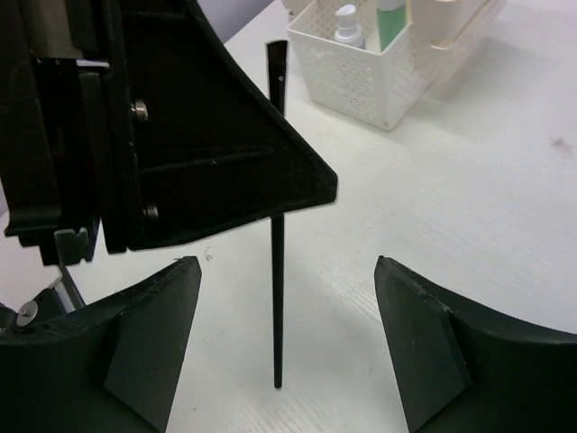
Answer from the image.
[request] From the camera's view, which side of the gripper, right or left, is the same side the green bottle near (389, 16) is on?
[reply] right
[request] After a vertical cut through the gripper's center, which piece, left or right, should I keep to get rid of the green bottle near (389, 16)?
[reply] left
